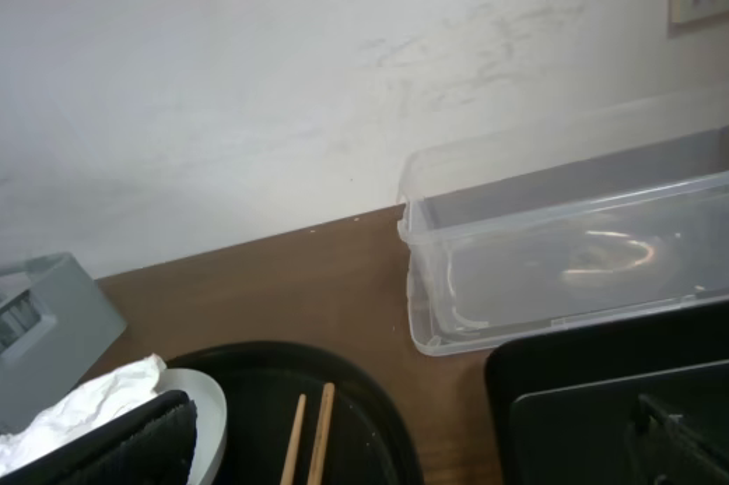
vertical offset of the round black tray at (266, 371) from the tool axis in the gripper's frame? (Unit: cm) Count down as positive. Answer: 18.0
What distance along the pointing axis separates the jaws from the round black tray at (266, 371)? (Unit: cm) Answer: 23.1
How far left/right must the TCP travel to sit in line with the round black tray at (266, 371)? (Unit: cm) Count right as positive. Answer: -12.0
